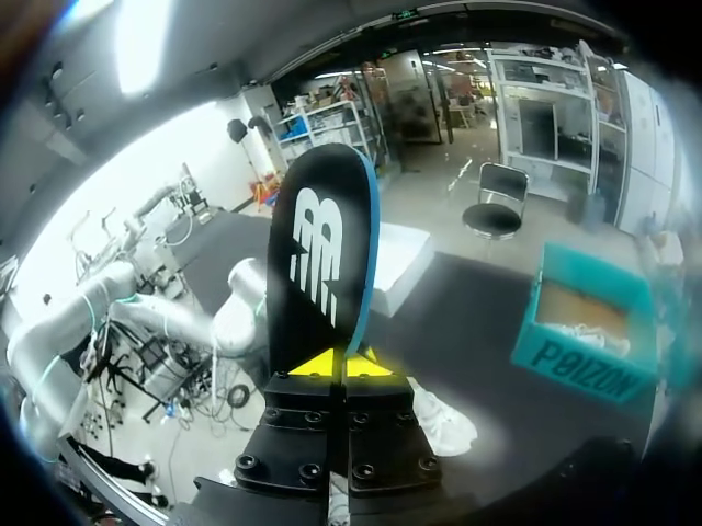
[request] Would pixel <460, 144> be more than 200 cm from the camera in this shot? Return a boolean.
[reply] true
[request] If I'm looking through this camera, how far away is pixel <451, 93>?
[reply] roughly 366 cm
[request] For this image, is pixel <412, 217> less than 530 cm away from the camera? Return a boolean.
[reply] true
[request] Along the viewing direction, how far away is pixel <259, 208>?
[reply] roughly 428 cm
[request] distance from pixel <460, 144> to pixel <259, 208>?
[reply] roughly 454 cm
[request] Is pixel <418, 124> nearer the camera than pixel <450, 366> is? Return a boolean.
[reply] false
[request] Give me the depth of pixel <250, 386>.
[reply] roughly 138 cm
[request] Tell me how far it is between pixel <418, 124> and pixel <450, 366>.
[reply] roughly 539 cm
